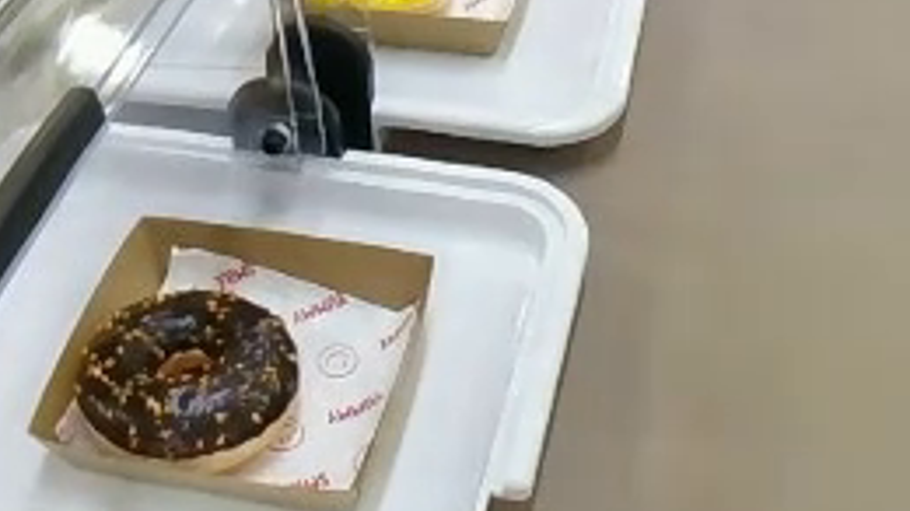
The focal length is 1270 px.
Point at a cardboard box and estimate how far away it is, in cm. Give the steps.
Location: (376, 274)
Edge pixels: (71, 329), (408, 390)
Size in pixels = √((408 - 71)² + (390 - 329)²) = 342 px
Actual size ≈ 14.9 cm
Distance from the camera = focal length × actual size / size in pixels = 1270 × 14.9 / 342 = 55.3 cm
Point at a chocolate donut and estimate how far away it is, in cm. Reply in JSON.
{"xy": [187, 379], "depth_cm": 50.5}
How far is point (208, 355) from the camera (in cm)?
51.6
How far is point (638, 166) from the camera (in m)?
0.650
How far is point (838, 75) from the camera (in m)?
0.712
